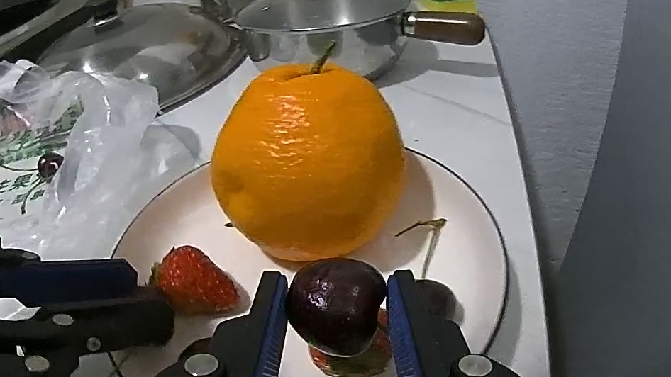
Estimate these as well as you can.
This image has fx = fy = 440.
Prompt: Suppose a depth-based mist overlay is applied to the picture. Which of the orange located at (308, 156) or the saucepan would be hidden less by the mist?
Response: the orange

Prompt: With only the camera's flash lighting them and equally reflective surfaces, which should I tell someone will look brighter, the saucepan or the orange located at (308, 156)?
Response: the orange

